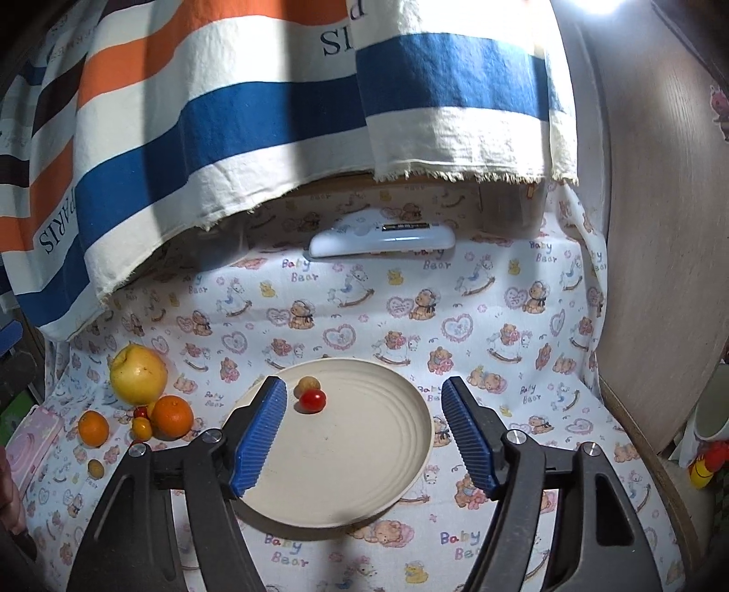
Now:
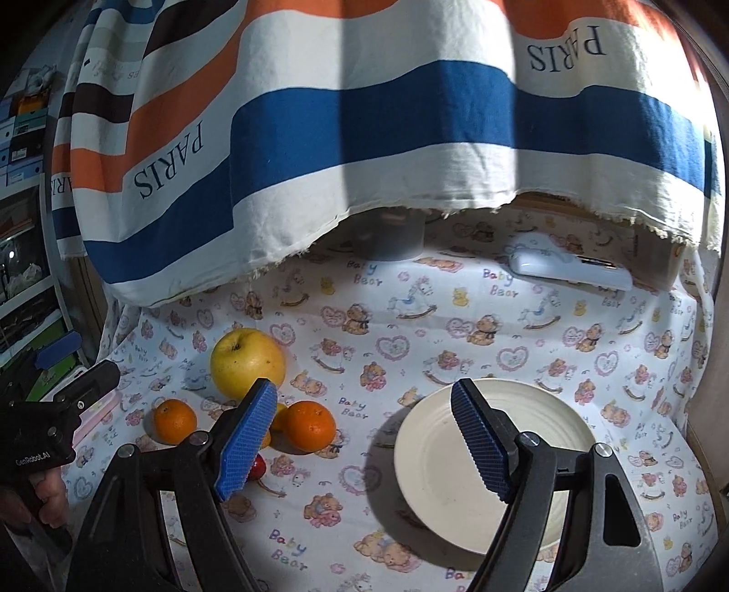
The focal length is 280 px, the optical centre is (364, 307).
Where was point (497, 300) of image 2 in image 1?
[301, 286]
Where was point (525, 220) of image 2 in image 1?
[357, 200]
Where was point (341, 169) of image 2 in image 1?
[149, 209]
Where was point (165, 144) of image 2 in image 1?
[55, 207]
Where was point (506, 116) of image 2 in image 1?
[258, 121]
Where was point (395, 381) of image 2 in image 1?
[246, 372]
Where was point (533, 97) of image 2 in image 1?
[322, 84]
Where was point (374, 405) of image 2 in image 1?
[229, 395]
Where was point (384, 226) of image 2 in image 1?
[203, 241]
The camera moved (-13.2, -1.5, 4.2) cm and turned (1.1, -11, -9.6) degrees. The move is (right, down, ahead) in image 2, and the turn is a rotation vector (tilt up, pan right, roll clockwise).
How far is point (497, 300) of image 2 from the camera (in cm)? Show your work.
Match in image 1: (301, 286)
Lens distortion: too large to triangulate
Depth ≈ 24.4 cm
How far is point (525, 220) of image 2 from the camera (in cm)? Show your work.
Match in image 1: (357, 200)
Lens distortion: too large to triangulate
Depth ≈ 31.6 cm
